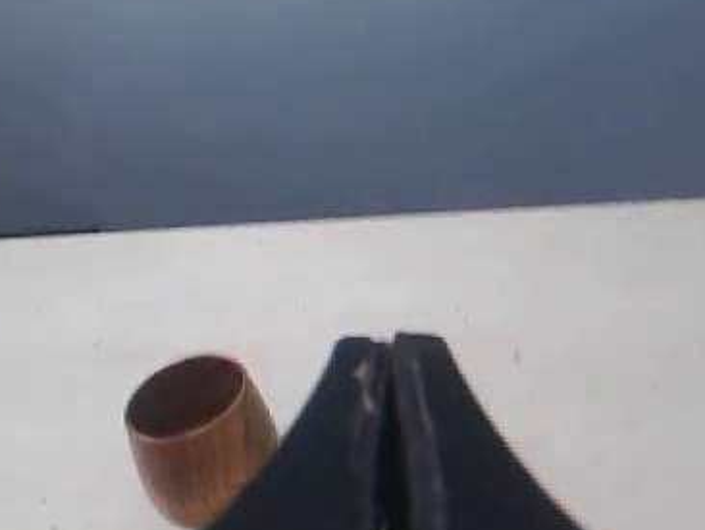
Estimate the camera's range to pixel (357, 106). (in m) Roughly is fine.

~0.91 m.

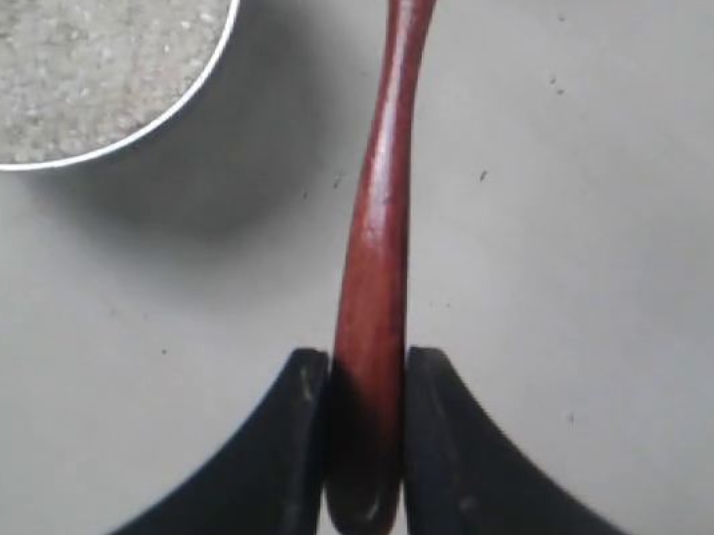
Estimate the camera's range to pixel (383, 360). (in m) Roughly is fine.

~0.11 m.

